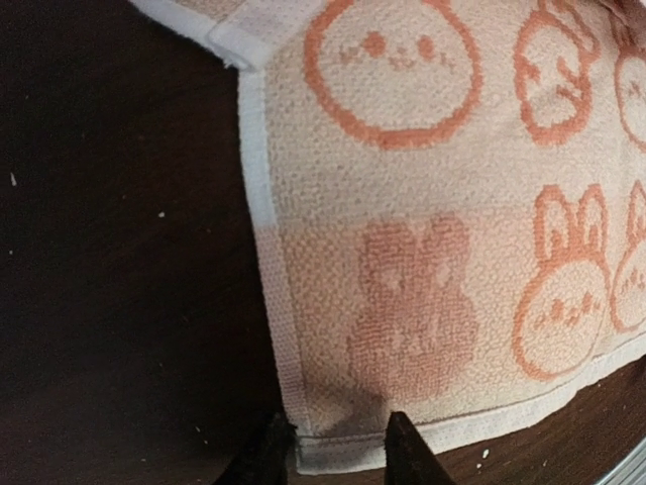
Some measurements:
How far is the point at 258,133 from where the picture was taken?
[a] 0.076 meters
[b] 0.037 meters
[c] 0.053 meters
a
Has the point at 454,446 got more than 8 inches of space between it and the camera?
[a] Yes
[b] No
b
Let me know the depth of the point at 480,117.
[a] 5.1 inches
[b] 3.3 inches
b
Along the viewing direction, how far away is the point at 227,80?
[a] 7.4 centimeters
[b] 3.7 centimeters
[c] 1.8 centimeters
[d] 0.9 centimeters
a
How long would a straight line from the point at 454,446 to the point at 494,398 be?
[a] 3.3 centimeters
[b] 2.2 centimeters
b
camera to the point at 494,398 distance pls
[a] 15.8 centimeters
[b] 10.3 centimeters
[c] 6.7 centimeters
b
